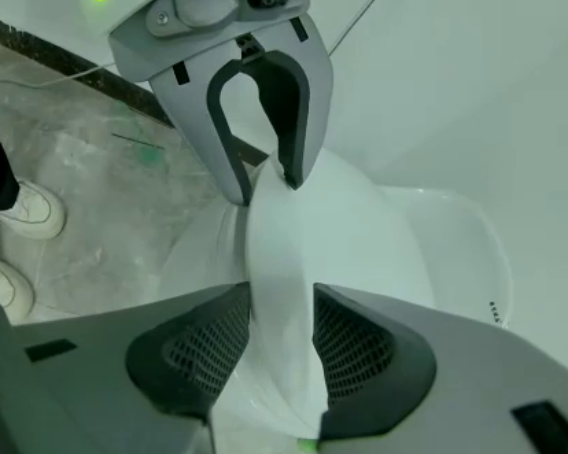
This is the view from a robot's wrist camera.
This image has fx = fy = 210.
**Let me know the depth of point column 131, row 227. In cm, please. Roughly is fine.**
45 cm.

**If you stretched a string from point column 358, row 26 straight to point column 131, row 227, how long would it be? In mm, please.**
782 mm.

